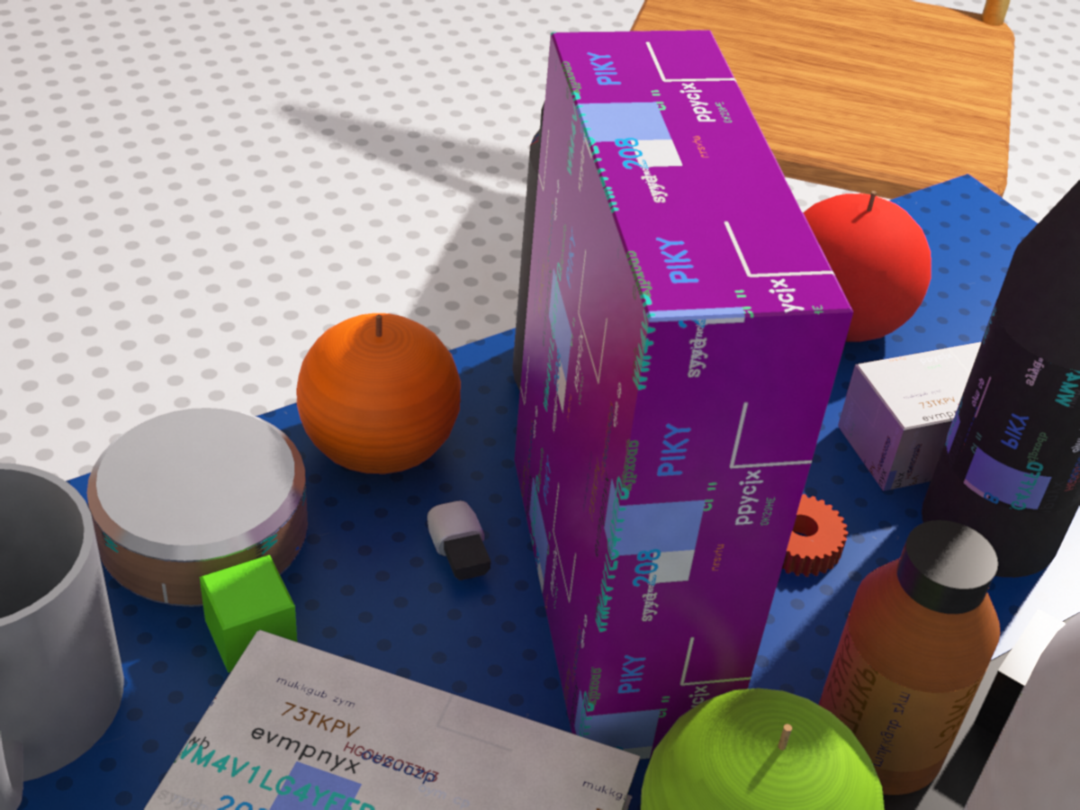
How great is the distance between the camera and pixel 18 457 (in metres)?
1.721

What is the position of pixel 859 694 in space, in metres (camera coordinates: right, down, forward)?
(0.112, 0.101, 0.500)

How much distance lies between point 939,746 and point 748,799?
10.4cm

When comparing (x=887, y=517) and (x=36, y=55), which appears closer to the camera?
(x=887, y=517)

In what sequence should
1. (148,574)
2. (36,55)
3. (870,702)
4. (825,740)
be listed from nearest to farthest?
1. (825,740)
2. (870,702)
3. (148,574)
4. (36,55)

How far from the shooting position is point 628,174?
1.426 feet

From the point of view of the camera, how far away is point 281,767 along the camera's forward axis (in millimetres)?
485

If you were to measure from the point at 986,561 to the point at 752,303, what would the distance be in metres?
0.143

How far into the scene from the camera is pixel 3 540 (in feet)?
1.716

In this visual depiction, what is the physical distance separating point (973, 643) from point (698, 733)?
0.098m

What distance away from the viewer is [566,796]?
1.590ft

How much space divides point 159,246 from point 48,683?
5.401 ft

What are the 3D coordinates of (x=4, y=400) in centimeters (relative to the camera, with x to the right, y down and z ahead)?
(-66.8, -0.6, 179.3)

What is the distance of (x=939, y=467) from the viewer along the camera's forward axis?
2.009 feet

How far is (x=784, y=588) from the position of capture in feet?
1.952

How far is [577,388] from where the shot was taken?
0.486m

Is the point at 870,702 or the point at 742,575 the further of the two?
the point at 870,702
